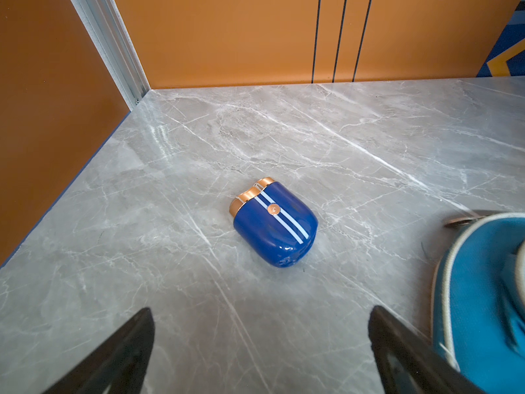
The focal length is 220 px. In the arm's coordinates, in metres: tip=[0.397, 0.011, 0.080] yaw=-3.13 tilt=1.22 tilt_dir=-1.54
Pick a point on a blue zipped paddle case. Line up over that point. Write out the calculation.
Blue zipped paddle case: at (516, 290)
Where the gripper would land: (269, 350)
Gap right in the picture ≈ 0.131 m
Gap up in the picture ≈ 0.014 m
Picture right, in the arm's axes = (cos(yaw), sin(yaw)) = (cos(-3.13), sin(-3.13)) = (-1.000, -0.012)
Picture up, in the arm's axes = (-sin(yaw), cos(yaw)) = (0.012, -1.000)
Move = gap right * picture right + gap up * picture up = 0.131 * (-1.000, -0.012) + 0.014 * (0.012, -1.000) = (-0.131, -0.016) m
New position = tip + move = (0.397, 0.011) + (-0.131, -0.016) = (0.266, -0.005) m
Distance to move = sqrt((-0.131)^2 + (-0.016)^2) = 0.132 m
Already lined up (within 0.02 m)? 0.132 >= 0.02, so no
